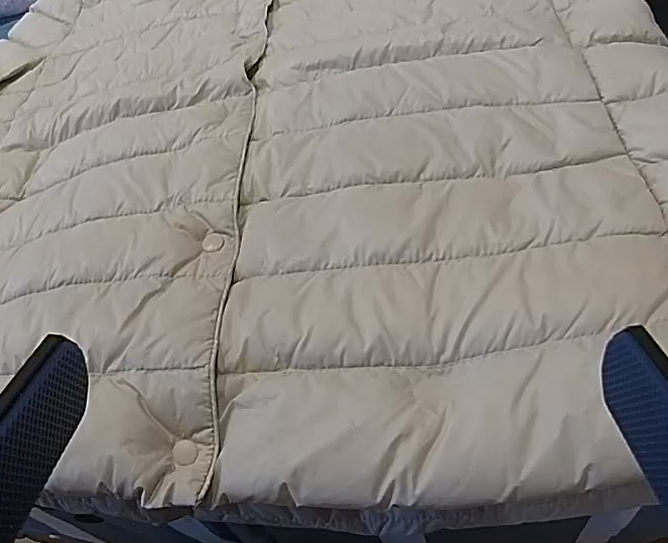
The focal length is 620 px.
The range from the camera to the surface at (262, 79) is 37 centimeters.
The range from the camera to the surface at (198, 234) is 29 centimeters.
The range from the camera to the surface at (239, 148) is 33 centimeters.
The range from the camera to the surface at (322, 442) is 22 centimeters.
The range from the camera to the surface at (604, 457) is 19 centimeters.
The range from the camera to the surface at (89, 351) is 26 centimeters.
